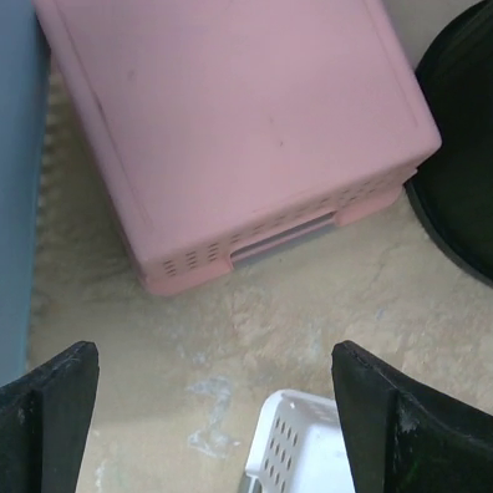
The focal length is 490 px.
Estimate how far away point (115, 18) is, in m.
0.276
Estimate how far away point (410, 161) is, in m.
0.281
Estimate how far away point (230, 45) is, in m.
0.278
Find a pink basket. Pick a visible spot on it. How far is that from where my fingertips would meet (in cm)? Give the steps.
Where the fingertips would meet: at (214, 352), depth: about 15.0 cm
Pink basket: at (235, 120), depth: about 27.6 cm
Forward = object depth - fingertip depth = 27.6 - 15.0 = 12.6 cm
Right of the fingertips: about 1.1 cm
Down from the fingertips: about -11.8 cm
Straight-line distance = sqrt(forward^2 + right^2 + down^2) = sqrt(12.6^2 + 1.1^2 + (-11.8)^2) = 17.3 cm
